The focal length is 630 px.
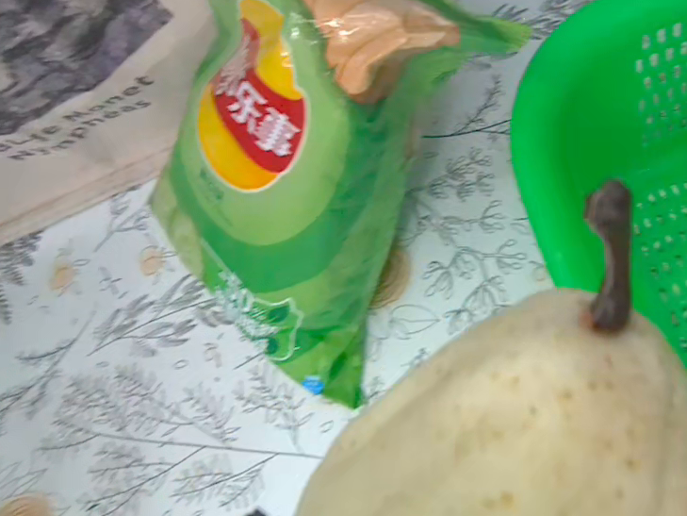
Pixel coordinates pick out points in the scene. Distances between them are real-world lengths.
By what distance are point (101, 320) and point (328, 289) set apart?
0.173m

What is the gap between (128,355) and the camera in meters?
0.393

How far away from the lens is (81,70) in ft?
1.177

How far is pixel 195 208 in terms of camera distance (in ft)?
1.027

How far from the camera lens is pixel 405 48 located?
0.219 meters

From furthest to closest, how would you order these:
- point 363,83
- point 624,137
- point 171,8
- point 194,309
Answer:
point 194,309 > point 171,8 > point 624,137 > point 363,83

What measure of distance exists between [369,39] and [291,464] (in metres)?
0.204

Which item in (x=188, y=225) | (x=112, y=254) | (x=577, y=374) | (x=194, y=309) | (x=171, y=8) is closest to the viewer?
(x=577, y=374)

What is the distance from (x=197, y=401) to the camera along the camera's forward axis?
1.206 feet

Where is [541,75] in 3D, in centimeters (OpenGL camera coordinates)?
(8.0, 6.9, -24.2)

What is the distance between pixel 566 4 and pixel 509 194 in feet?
0.402

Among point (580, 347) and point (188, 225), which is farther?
point (188, 225)

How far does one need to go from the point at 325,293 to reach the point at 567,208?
11.5cm

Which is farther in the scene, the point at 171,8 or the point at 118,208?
the point at 118,208

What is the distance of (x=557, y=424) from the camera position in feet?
0.244

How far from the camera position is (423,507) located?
0.252 ft

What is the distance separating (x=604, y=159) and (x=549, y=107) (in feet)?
0.208

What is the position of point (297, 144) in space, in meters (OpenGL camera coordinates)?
(-0.015, 0.041, -0.249)

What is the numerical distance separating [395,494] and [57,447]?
13.79 inches

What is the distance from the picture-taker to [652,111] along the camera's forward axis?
27.3cm

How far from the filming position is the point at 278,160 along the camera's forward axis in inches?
10.20

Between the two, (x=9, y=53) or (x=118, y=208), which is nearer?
(x=9, y=53)

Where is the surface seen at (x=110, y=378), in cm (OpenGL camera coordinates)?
(-11.8, -5.8, -39.2)
